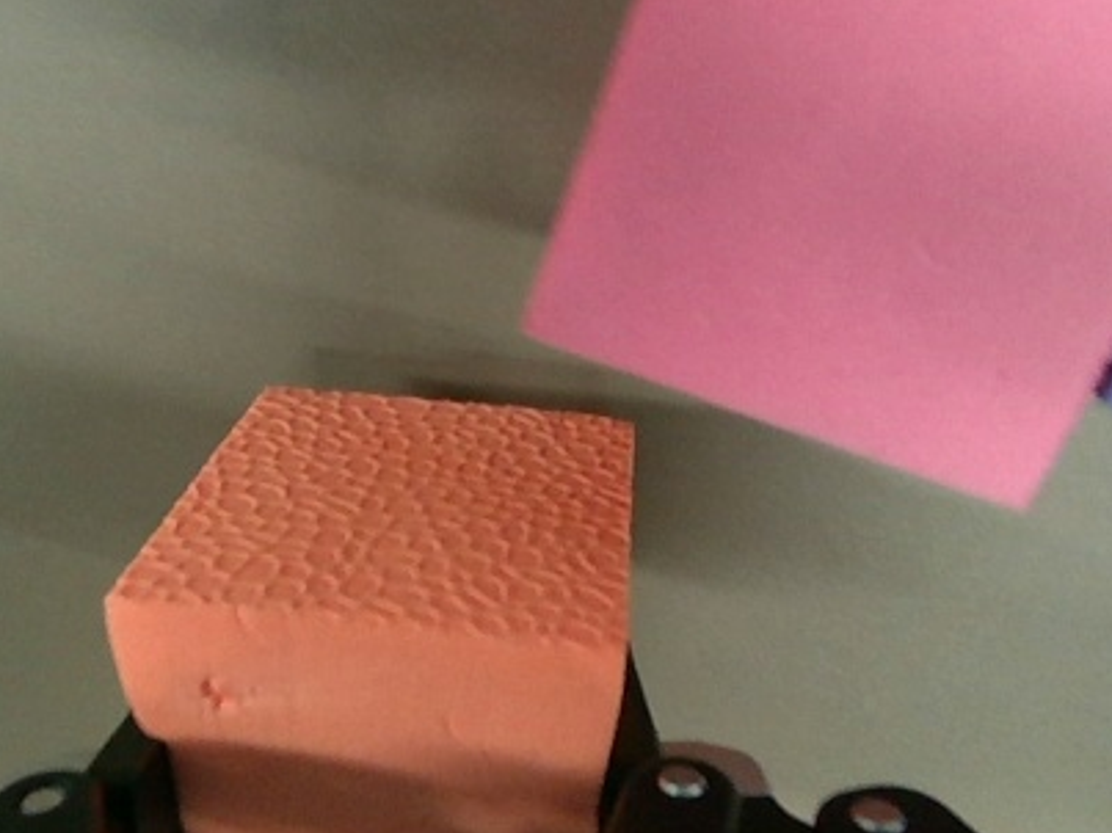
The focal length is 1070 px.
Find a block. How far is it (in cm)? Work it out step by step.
Position in the image: (365, 624)
Endpoints: (116, 666), (621, 675)
Size in pixels = sqrt((621 - 116)^2 + (675 - 666)^2) = 505 px
Actual size: about 5.7 cm
Depth = focal length * actual size / size in pixels = 1070 * 5.7 / 505 = 12.1 cm
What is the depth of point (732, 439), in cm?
18.1
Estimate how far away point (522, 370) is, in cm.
18.5
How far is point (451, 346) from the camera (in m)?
0.186
